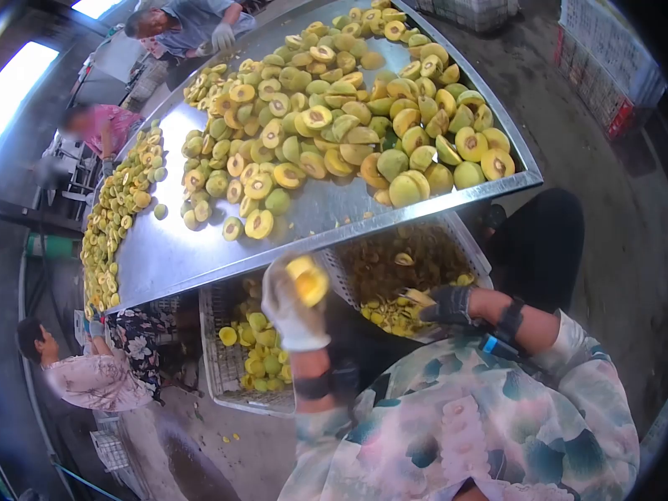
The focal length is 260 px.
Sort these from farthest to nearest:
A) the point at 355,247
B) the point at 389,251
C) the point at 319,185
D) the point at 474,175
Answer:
the point at 355,247 > the point at 389,251 > the point at 319,185 > the point at 474,175

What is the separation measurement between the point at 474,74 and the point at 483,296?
43.0cm

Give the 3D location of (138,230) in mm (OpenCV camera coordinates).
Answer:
(-815, -93, 845)

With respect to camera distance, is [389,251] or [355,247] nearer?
[389,251]

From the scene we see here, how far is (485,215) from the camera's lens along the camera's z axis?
0.71 m

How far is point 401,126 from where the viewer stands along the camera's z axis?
1.389 ft

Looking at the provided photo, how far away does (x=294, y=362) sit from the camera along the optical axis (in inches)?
13.10

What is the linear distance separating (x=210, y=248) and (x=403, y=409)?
599mm

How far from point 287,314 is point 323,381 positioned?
0.381 feet

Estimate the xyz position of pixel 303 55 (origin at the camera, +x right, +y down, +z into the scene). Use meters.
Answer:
(-0.065, -0.489, 0.502)

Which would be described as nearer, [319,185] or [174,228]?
[319,185]

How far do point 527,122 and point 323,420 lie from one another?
3.528 ft

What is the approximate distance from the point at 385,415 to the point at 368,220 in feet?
0.98

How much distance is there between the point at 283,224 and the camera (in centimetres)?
56.4

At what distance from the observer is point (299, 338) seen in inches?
12.52

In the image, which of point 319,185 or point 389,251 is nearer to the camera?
point 319,185

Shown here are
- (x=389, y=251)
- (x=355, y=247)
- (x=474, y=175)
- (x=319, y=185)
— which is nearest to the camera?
(x=474, y=175)

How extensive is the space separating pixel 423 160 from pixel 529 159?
0.654 ft

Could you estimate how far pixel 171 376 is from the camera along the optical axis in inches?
38.77

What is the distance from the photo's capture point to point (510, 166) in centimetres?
35.0

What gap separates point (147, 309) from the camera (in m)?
0.78

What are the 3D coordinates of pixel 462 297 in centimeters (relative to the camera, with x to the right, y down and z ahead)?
(20.0, 7.1, 35.9)

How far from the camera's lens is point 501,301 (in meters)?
0.32
